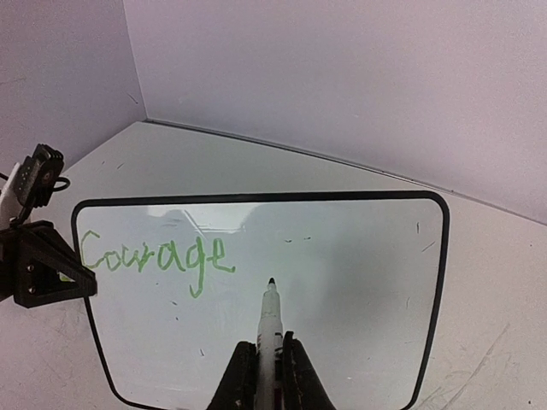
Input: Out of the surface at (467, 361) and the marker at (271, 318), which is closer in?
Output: The marker at (271, 318) is in front.
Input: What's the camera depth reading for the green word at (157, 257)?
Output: 0.201 metres, roughly.
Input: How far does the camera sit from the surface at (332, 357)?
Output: About 0.209 metres from the camera.
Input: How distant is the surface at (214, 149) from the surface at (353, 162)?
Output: 0.301 metres
